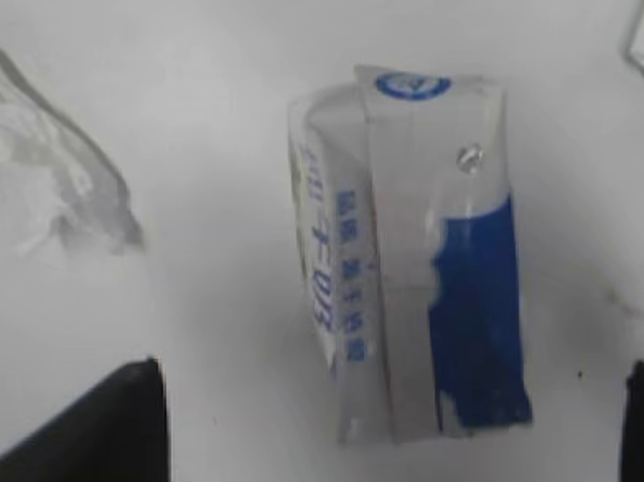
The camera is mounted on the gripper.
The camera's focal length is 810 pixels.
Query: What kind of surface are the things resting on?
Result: They are resting on a plain, pale white or light grey surface.
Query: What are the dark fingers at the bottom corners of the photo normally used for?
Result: They are normally used for gripping and picking up objects.
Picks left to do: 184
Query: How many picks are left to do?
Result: There are 184 picks left to do.
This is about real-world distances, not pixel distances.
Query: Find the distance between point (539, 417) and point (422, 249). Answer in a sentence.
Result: Point (422, 249) lies at a distance from point (539, 417) of about 5.5 inches.
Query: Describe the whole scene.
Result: A white and blue package with blue printed characters lies on a pale surface near the middle of the view. A crumpled, whitish piece of material is at the left edge, and part of another object shows in the top right corner. Dark gripper fingers are visible at the lower left and right edges.
